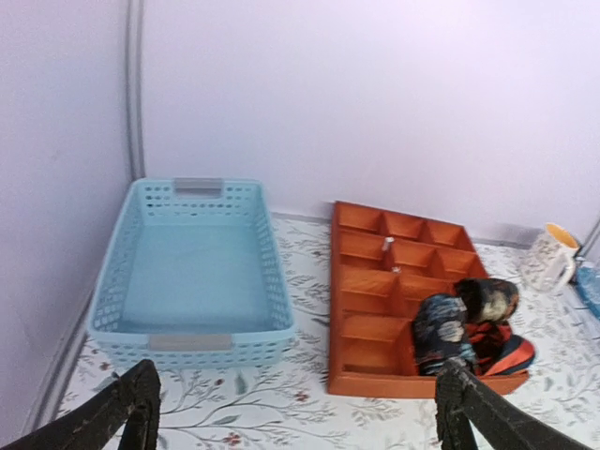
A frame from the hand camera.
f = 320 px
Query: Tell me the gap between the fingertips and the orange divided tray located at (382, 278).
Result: approx. 0.363 metres
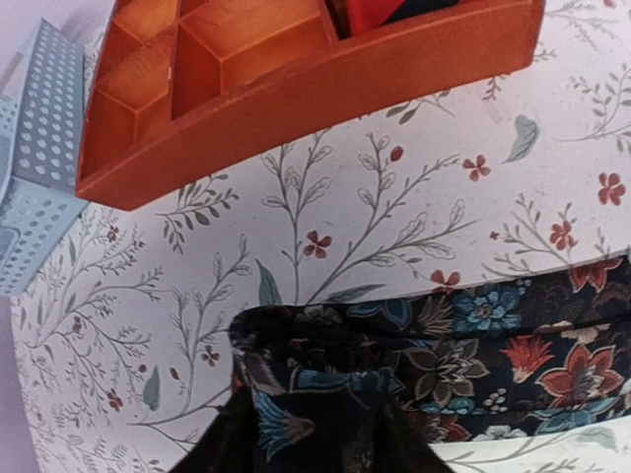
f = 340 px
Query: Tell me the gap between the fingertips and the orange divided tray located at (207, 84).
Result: approx. 0.182 metres
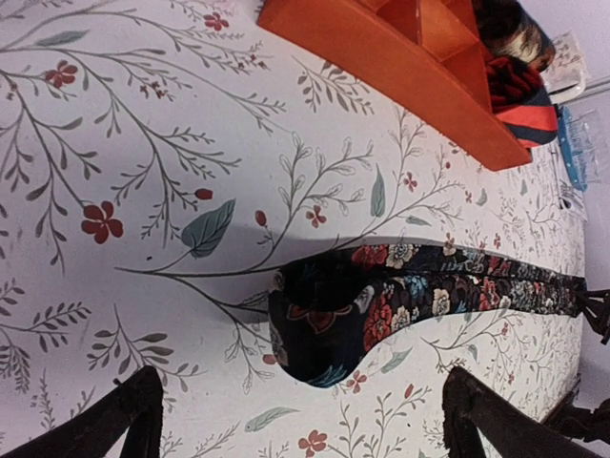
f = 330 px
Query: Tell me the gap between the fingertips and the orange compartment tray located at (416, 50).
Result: approx. 0.188 metres
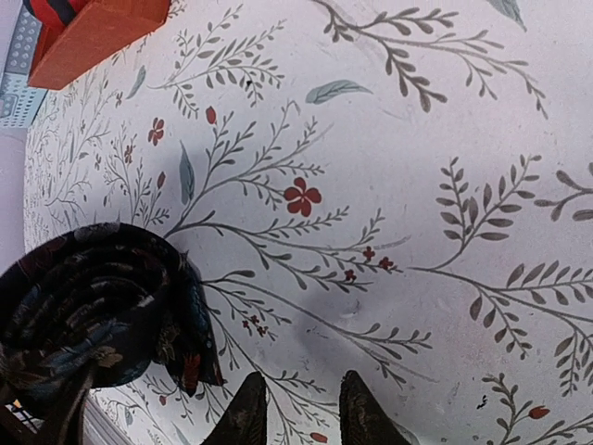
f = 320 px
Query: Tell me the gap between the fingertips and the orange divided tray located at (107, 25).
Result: approx. 0.225 metres
